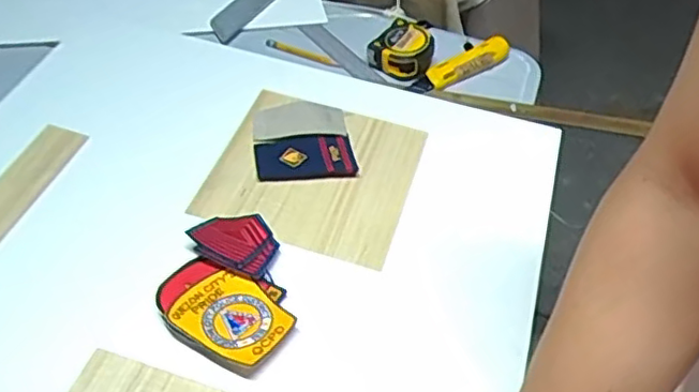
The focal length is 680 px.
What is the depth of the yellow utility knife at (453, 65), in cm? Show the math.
Edge pixels: (407, 87), (509, 42)
Physical size across the line of sight ~ 13.4 cm
Size in pixels = sqrt((509 - 407)**2 + (87 - 42)**2) = 111 px
Distance = focal length * physical size / size in pixels = 680 * 13.4 / 111 = 82.1 cm
